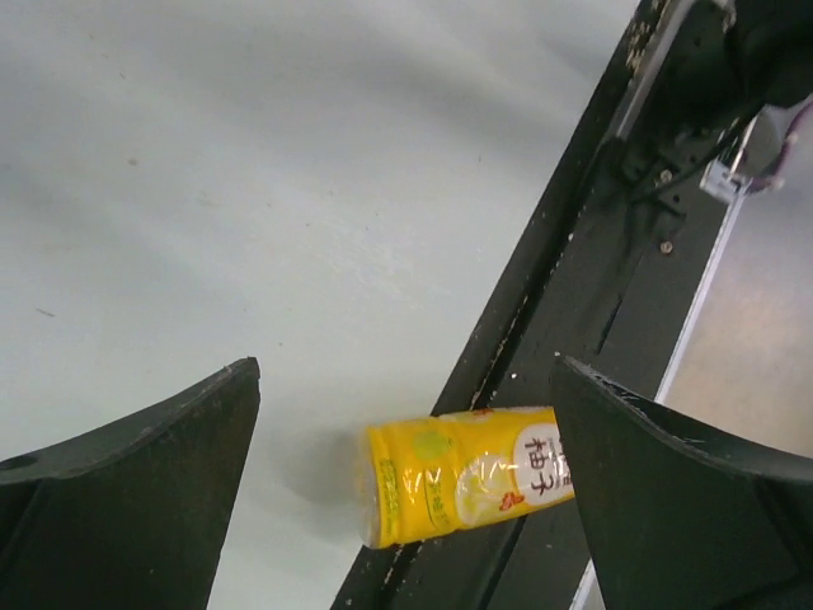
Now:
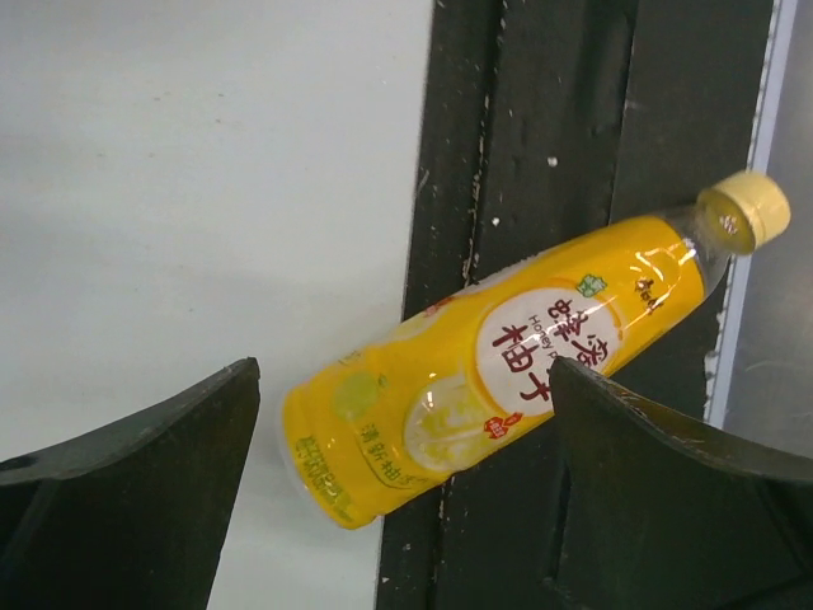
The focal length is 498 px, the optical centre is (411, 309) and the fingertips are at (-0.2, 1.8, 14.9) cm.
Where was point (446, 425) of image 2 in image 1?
[483, 486]
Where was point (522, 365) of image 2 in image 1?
[538, 465]
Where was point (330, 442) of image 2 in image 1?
[407, 469]
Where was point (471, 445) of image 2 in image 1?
[488, 508]
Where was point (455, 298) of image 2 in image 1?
[494, 411]
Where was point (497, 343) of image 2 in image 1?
[527, 446]
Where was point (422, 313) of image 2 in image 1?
[466, 412]
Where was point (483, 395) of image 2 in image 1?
[510, 475]
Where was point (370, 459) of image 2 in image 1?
[428, 490]
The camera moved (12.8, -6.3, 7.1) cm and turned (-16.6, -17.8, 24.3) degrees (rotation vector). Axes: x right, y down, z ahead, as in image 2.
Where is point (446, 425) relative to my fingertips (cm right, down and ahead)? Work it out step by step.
Match in image 1: (483, 486)
Lens distortion: small
Without the rotation = (483, 486) rotated by (16.6, 17.8, -24.3) degrees = (685, 267)
Parallax in x = 685 - 446 = 239 px
Pixels from centre = 685 - 411 = 274 px
Depth = (focal length * move right - pixels from centre * move ahead) / parallax = (498 * 12.8 - 274 * 7.1) / 239 = (6374.4 - 1945.4) / 239 = 4429 / 239 = 18.5 cm
Right of the camera = (x - centre x) * depth / focal length = (446 - 411) * 18.5 / 498 = 1.3 cm
Down from the camera = (y - centre y) * depth / focal length = (425 - 309) * 18.5 / 498 = 4.3 cm
Offset = (right, down, depth) - fingertips = (1.3, 4.3, 18.5) - (-0.2, 1.8, 14.9) = (1.5, 2.5, 3.6) cm
Between the fingers? no
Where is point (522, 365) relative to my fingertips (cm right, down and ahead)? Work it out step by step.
Match in image 1: (538, 465)
Lens distortion: small
Without the rotation = (538, 465) rotated by (16.6, 17.8, -24.3) degrees = (743, 223)
Parallax in x = 743 - 522 = 221 px
Pixels from centre = 743 - 411 = 332 px
Depth = (focal length * move right - pixels from centre * move ahead) / parallax = (498 * 12.8 - 332 * 7.1) / 221 = (6374.4 - 2357.2) / 221 = 4017.2 / 221 = 18.2 cm
Right of the camera = (x - centre x) * depth / focal length = (522 - 411) * 18.2 / 498 = 4.1 cm
Down from the camera = (y - centre y) * depth / focal length = (365 - 309) * 18.2 / 498 = 2.0 cm
Offset = (right, down, depth) - fingertips = (4.1, 2.0, 18.2) - (-0.2, 1.8, 14.9) = (4.3, 0.2, 3.3) cm
Between the fingers? no
